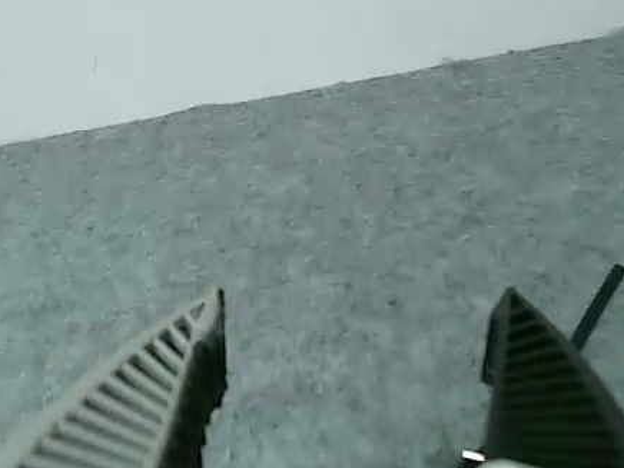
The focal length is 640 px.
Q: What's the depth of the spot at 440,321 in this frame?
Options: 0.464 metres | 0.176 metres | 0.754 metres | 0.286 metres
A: 0.286 metres
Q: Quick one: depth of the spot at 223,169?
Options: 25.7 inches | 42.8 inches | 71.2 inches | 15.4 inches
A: 15.4 inches
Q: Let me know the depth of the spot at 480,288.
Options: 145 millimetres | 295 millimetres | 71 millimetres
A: 295 millimetres
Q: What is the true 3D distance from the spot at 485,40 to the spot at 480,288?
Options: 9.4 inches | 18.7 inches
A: 9.4 inches
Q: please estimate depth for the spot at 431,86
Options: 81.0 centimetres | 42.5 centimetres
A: 42.5 centimetres
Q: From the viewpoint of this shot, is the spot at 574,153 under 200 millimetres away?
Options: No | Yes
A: No
